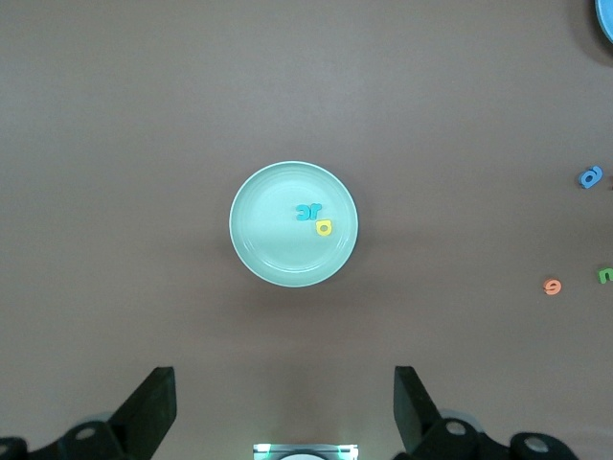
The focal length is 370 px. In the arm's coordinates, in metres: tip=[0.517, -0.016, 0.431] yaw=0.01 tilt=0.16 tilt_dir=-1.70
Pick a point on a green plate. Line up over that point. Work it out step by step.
Green plate: pixel (254, 251)
Where the gripper would land: (309, 205)
Gap right in the picture ≈ -0.089 m
Gap up in the picture ≈ -0.072 m
Picture right, in the arm's axes = (cos(yaw), sin(yaw)) = (cos(0.01), sin(0.01)) = (1.000, 0.010)
Picture up, in the arm's axes = (-sin(yaw), cos(yaw)) = (-0.010, 1.000)
Move = gap right × picture right + gap up × picture up = -0.089 × (1.000, 0.010) + (-0.072) × (-0.010, 1.000) = (-0.088, -0.073) m
Target = tip + move = (0.517, -0.016) + (-0.088, -0.073) = (0.429, -0.089) m
Length of the move = √((-0.088)² + (-0.073)²) = 0.114 m
Lined up before the move (within 0.02 m)? 0.114 ≥ 0.02, so no
